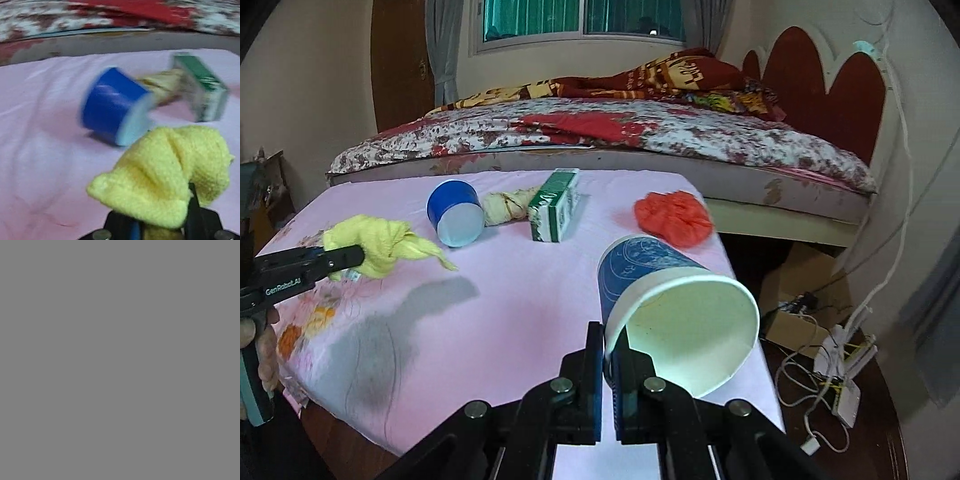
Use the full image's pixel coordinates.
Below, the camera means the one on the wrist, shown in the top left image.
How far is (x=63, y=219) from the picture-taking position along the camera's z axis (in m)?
0.203

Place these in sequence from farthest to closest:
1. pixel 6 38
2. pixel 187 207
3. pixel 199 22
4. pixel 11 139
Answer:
1. pixel 199 22
2. pixel 6 38
3. pixel 11 139
4. pixel 187 207

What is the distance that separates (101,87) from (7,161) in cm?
13.7

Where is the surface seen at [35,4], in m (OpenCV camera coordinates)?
(-0.204, -0.264, 0.490)

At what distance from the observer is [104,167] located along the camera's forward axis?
0.255 meters

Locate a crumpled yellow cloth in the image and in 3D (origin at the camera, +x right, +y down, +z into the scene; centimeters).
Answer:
[166, 176], at (1.8, 2.2, 9.1)

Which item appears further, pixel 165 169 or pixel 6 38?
pixel 6 38

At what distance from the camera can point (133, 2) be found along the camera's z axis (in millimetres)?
582

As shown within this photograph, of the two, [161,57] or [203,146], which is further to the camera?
[161,57]

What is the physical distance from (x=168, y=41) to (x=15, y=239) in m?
0.541

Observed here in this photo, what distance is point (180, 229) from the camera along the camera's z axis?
90 mm

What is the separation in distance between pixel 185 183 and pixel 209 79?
0.252 metres

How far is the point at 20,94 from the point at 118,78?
19.8cm

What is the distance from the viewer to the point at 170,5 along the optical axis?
59.7 centimetres

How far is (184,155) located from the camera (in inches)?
3.90

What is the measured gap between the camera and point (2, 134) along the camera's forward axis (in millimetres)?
292

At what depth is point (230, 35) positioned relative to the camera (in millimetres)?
601

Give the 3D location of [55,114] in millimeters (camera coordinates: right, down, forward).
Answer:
(-90, -8, 329)
